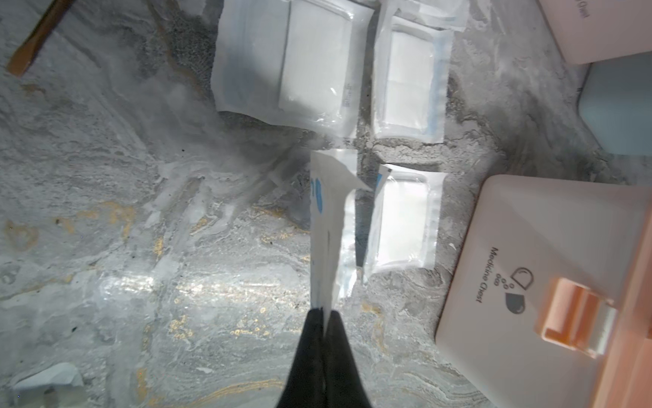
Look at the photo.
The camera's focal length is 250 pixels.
Quick one: depth of pixel [533, 25]?
11.3 inches
Quick one: depth of pixel [496, 79]?
10.9 inches
Quick one: depth of pixel [238, 359]?
8.2 inches
Quick one: depth of pixel [386, 362]?
11.0 inches
Quick one: depth of pixel [152, 320]?
6.9 inches
Quick one: depth of pixel [369, 225]?
9.4 inches
